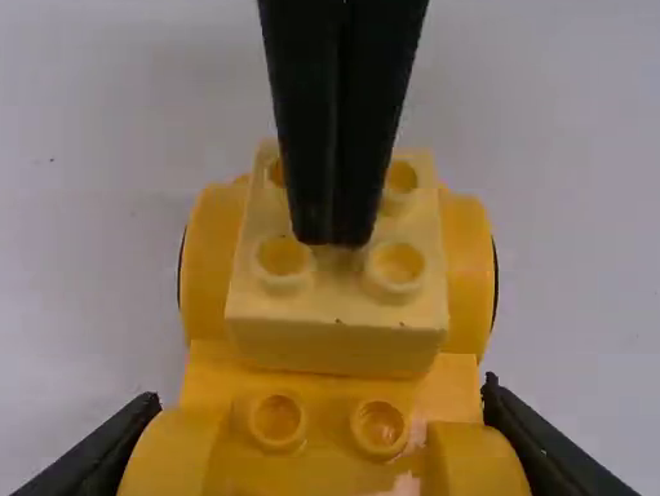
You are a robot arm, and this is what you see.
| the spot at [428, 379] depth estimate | 86 millimetres |
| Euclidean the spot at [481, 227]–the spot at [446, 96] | 80 millimetres |
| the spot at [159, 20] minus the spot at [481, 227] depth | 85 millimetres |
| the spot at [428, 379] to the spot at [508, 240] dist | 57 millimetres |
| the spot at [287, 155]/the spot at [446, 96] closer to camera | the spot at [287, 155] |
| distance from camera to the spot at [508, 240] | 129 millimetres |
